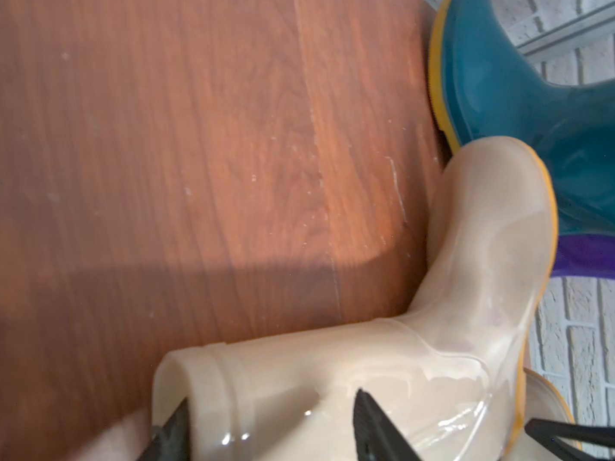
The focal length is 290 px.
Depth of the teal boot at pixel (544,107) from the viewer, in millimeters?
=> Roughly 278 mm.
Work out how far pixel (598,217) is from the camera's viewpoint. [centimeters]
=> Roughly 27.1 cm.
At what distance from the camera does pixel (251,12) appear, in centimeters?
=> Roughly 14.6 cm.
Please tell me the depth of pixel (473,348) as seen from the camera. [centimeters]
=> Roughly 18.2 cm.
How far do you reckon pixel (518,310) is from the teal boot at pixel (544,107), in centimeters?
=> Roughly 18.0 cm.
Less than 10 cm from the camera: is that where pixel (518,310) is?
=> No.
